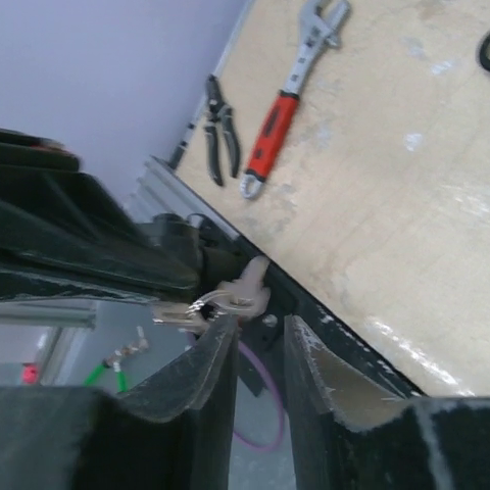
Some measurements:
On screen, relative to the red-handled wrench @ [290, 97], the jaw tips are lower.
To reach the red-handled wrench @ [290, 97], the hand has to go right.
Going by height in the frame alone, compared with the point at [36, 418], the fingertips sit higher.
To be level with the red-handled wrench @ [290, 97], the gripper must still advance 0.397m.
